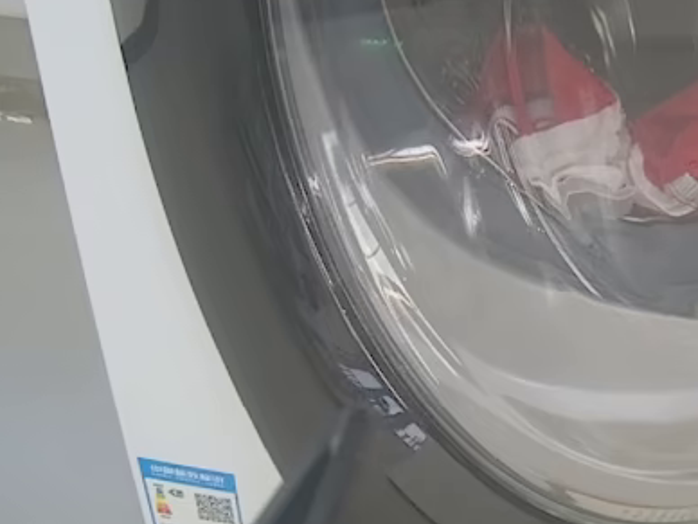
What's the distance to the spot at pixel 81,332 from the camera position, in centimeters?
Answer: 88.9 cm
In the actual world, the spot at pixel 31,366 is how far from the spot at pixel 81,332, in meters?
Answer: 0.057 m
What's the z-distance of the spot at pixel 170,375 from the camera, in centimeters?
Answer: 54.4 cm
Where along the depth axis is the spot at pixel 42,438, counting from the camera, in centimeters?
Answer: 77.3 cm
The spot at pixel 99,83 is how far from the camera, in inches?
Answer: 18.4 in
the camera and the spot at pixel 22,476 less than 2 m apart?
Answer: yes
